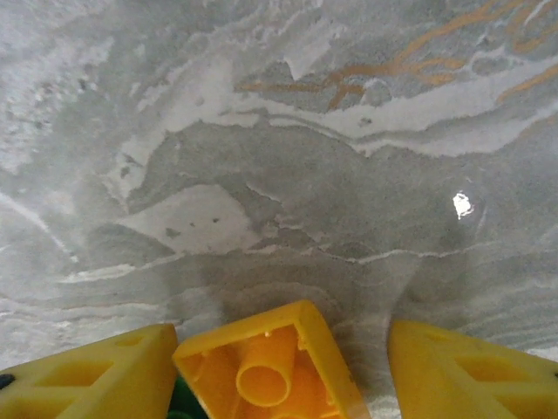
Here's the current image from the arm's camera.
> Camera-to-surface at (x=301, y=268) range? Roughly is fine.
9 cm
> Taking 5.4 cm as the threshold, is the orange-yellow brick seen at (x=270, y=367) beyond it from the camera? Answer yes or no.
yes
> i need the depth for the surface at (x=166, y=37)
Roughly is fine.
8 cm
